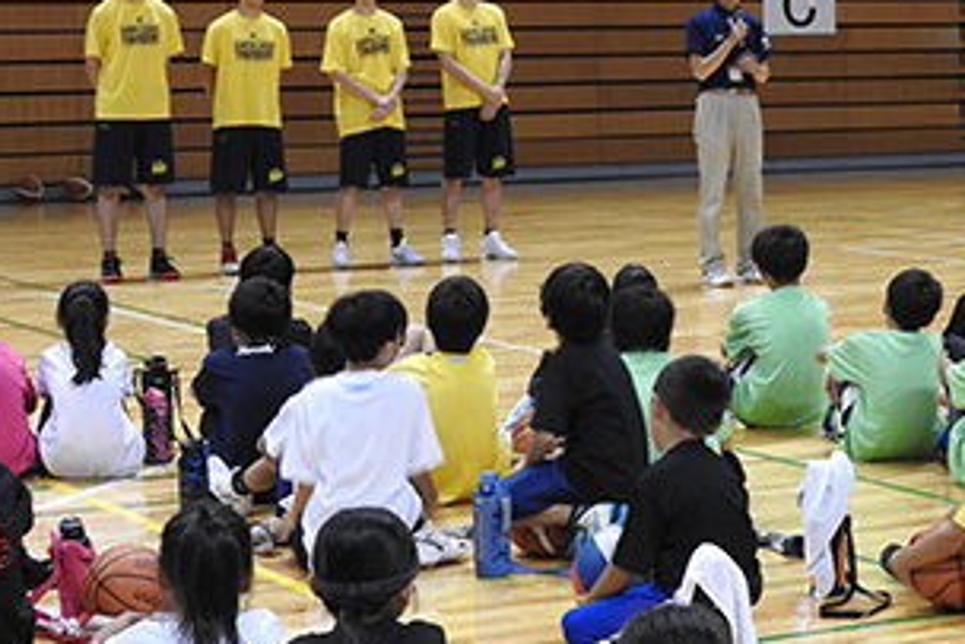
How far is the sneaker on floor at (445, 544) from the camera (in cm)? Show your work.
Opposite edges: (415, 545), (471, 545)
Physical size ~ 16.5 cm
Apparent size = 471 - 415 = 56 px
Focal length ~ 2090 px
Depth = focal length * physical size / apparent size = 2090 * 16.5 / 56 = 615.8 cm
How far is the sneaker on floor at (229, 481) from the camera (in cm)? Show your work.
Opposite edges: (209, 454), (249, 514)
Physical size ~ 22.7 cm
Apparent size = sqrt((249 - 209)**2 + (514 - 454)**2) = 72 px
Depth = focal length * physical size / apparent size = 2090 * 22.7 / 72 = 658.9 cm
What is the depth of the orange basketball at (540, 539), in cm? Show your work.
Opposite edges: (511, 540), (575, 540)
Physical size ~ 18.9 cm
Apparent size = 575 - 511 = 64 px
Depth = focal length * physical size / apparent size = 2090 * 18.9 / 64 = 617.2 cm
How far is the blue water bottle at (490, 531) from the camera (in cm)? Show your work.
Opposite edges: (488, 472), (494, 578)
Physical size ~ 30.5 cm
Apparent size = sqrt((494 - 488)**2 + (578 - 472)**2) = 106 px
Depth = focal length * physical size / apparent size = 2090 * 30.5 / 106 = 601.4 cm
